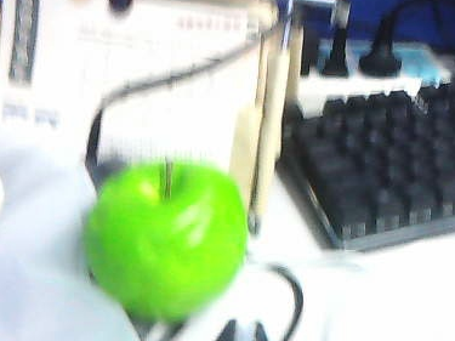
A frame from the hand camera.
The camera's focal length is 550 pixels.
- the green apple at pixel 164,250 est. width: 76 mm
